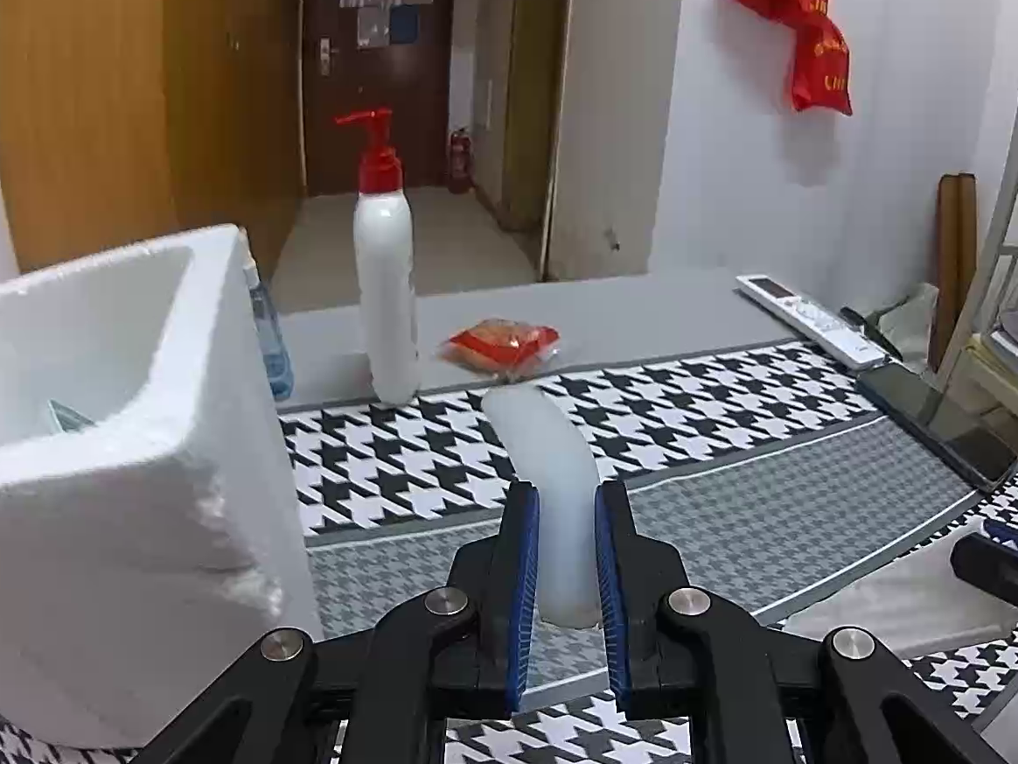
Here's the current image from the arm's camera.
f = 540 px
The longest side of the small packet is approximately 83 mm.
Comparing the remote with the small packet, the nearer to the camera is the small packet.
